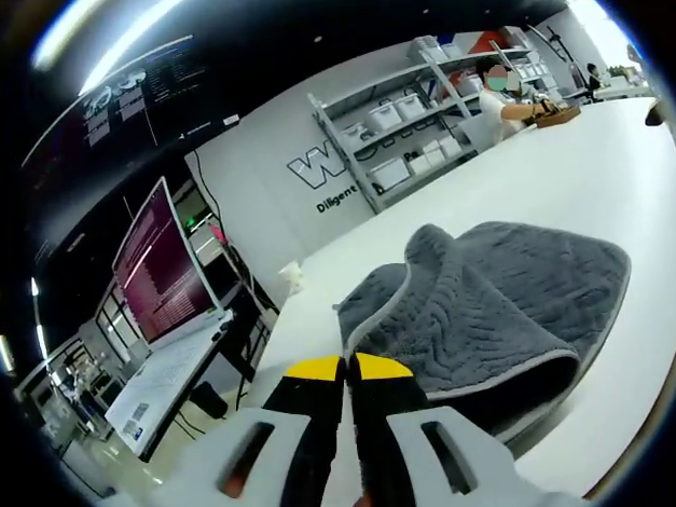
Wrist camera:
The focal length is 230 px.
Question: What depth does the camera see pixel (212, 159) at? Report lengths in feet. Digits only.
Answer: 8.1

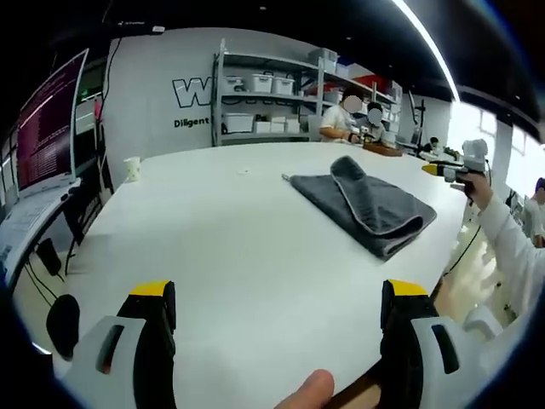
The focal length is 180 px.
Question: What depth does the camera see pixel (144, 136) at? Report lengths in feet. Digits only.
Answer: 6.3

